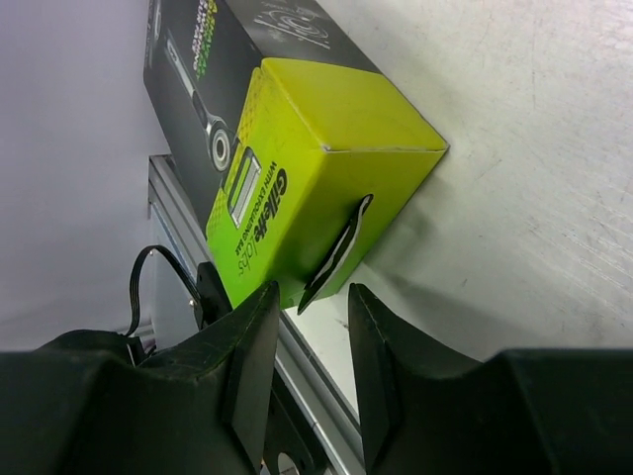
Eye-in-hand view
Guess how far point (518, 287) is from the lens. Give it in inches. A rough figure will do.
Close to 5 inches.
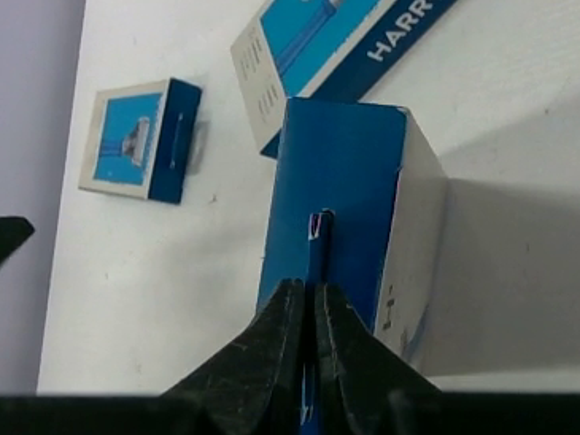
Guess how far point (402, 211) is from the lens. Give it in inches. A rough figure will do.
Close to 7 inches.
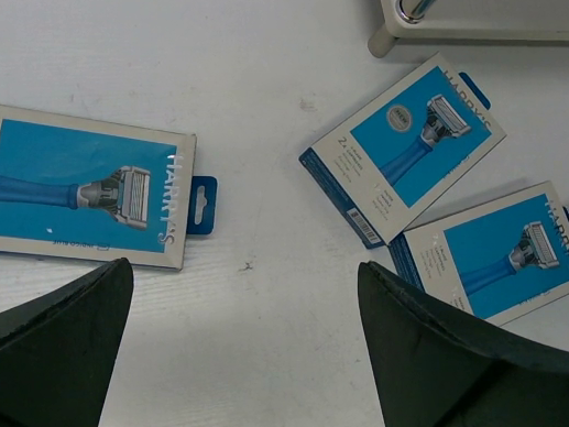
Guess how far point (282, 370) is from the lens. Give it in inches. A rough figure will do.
Close to 15 inches.
